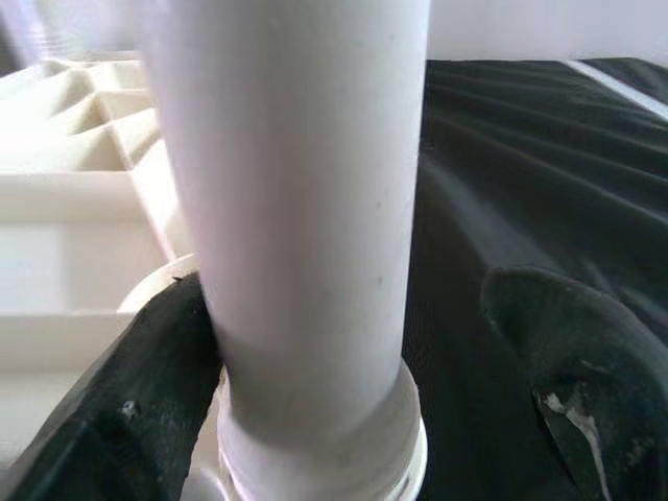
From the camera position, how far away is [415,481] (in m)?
0.091

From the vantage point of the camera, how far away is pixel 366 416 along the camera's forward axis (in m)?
0.078

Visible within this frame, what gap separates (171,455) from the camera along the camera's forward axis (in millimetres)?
63

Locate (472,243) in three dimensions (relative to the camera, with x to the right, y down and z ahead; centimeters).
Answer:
(9.8, -0.2, 29.9)

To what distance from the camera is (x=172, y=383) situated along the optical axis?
0.214 feet

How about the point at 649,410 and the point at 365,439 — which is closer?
the point at 649,410

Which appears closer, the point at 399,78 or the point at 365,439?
the point at 399,78

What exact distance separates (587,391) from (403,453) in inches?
1.52

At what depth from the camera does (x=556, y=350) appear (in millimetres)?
72

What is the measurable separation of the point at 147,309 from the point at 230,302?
1.8 cm

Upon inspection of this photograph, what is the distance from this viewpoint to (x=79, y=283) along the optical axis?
23.4cm

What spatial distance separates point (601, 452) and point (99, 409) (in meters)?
0.070

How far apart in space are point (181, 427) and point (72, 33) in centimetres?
56.3

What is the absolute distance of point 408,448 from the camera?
0.088m

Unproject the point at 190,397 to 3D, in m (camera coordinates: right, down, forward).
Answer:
(-0.023, 0.024, 0.068)

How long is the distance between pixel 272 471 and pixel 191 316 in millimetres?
34

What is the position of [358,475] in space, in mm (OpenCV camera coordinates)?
(5, 43, 80)

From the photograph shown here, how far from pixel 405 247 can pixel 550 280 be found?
0.032 m

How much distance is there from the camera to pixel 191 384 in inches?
2.70

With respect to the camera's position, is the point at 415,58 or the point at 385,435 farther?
the point at 385,435

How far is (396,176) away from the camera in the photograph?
60 mm
